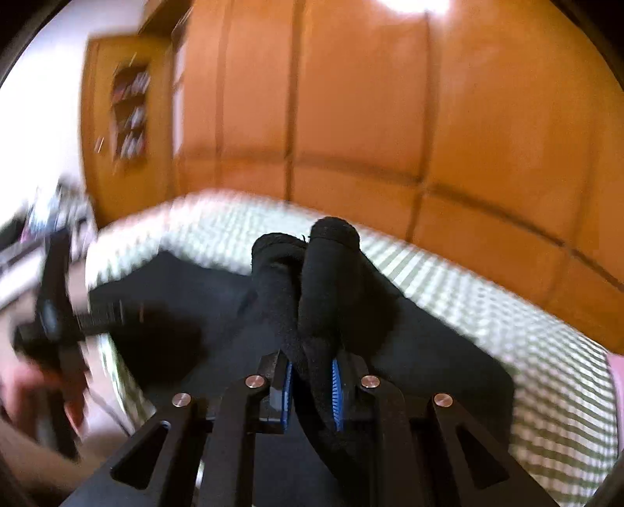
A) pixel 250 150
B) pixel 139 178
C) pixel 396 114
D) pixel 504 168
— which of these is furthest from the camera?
pixel 139 178

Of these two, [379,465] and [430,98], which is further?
[430,98]

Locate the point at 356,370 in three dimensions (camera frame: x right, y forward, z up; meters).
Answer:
(0.018, 0.084, -0.039)

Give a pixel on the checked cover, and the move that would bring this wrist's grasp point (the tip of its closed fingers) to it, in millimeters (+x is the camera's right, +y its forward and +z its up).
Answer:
(507,312), offset (406, 236, -55)

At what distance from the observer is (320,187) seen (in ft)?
2.07

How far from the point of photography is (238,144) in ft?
2.38

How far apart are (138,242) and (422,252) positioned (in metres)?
0.71

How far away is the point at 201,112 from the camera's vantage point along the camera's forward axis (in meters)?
0.76

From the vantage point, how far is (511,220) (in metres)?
0.38

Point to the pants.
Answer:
(327, 273)

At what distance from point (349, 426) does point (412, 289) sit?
0.40 metres

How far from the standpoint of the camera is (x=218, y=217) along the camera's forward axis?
622 millimetres

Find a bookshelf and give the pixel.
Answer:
(128, 113)

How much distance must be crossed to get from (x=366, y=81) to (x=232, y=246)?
1.606 feet

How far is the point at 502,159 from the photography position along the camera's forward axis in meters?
0.33

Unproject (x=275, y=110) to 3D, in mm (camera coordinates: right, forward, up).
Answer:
(-101, 585, 457)

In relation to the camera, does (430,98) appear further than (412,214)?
No

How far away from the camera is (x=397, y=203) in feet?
1.73

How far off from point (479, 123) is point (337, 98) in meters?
0.34

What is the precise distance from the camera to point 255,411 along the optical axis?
0.213 ft
